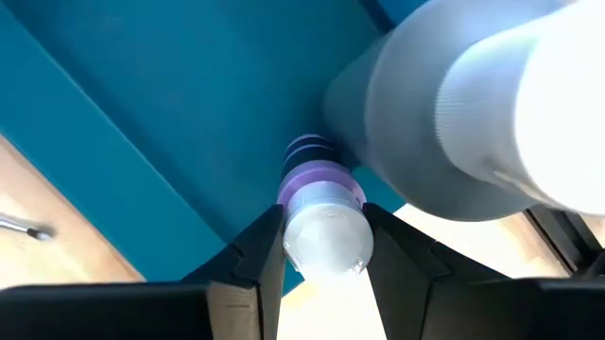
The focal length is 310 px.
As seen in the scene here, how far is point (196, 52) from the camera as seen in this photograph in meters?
0.192

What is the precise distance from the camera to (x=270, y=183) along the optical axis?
0.208m

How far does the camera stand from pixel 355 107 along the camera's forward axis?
0.079 meters

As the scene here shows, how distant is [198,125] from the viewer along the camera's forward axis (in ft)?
0.660

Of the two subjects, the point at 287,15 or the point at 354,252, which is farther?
the point at 287,15

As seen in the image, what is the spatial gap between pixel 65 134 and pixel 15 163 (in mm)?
82

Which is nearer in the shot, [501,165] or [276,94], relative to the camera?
[501,165]

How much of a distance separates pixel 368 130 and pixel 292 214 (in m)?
0.039

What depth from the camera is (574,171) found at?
0.037m

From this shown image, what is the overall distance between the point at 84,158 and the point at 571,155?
0.194 m

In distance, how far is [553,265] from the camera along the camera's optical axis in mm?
215

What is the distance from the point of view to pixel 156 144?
20.4 cm

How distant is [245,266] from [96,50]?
198 mm

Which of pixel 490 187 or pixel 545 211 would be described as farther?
pixel 545 211

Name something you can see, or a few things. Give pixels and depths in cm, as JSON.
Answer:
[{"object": "taller grey bottle", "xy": [473, 113], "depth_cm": 4.3}, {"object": "small purple-banded bottle", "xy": [323, 216], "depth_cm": 8.8}]

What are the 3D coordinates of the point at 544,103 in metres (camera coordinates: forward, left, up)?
(0.036, -0.028, 0.007)

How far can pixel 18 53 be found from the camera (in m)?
0.174

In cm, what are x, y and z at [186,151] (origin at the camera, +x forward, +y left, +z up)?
(20.4, 7.6, 1.1)
